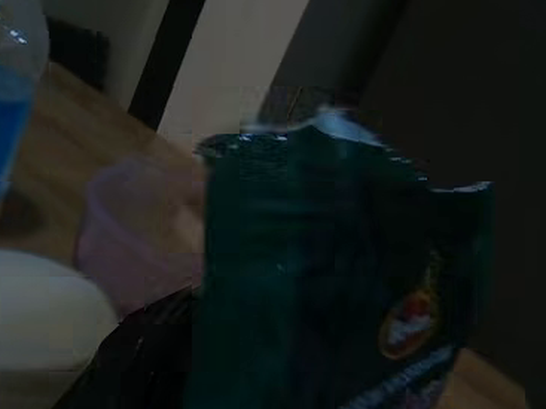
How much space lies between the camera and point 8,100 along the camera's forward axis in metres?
0.20

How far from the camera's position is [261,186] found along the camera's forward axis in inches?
2.86

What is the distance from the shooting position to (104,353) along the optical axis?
0.08m

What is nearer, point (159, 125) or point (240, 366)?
point (240, 366)

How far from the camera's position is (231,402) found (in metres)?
0.08

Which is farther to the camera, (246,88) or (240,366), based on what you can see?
(246,88)

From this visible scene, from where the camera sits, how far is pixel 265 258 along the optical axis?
7.4cm

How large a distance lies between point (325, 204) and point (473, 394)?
1.482 ft

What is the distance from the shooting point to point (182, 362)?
0.280 feet

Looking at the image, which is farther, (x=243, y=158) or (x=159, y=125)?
(x=159, y=125)

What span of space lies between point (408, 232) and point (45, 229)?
29.4 cm

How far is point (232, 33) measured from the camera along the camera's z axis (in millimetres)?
654

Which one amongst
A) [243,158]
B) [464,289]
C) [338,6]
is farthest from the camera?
[338,6]

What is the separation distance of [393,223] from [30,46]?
0.498 feet

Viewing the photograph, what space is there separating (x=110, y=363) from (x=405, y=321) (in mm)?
52

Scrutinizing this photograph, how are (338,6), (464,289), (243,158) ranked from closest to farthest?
1. (243,158)
2. (464,289)
3. (338,6)

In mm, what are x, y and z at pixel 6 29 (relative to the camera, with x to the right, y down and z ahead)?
(-78, -52, 194)

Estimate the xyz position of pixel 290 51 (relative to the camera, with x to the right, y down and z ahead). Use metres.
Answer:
(0.020, -0.151, 0.616)

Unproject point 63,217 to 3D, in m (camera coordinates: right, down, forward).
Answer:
(-0.123, 0.009, 0.375)

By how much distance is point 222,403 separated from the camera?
7.6cm

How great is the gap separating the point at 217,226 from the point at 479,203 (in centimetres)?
6.6

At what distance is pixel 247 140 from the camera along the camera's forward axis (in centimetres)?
7.1

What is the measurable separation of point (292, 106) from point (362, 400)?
57.0 centimetres
